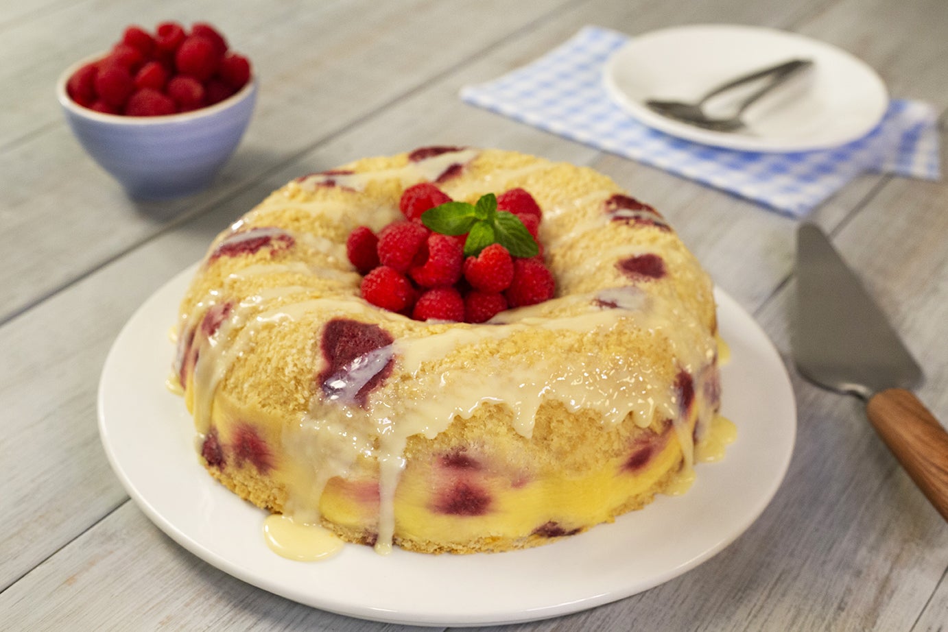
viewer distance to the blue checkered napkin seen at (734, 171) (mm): 924
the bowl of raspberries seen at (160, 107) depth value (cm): 83
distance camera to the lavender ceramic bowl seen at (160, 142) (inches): 33
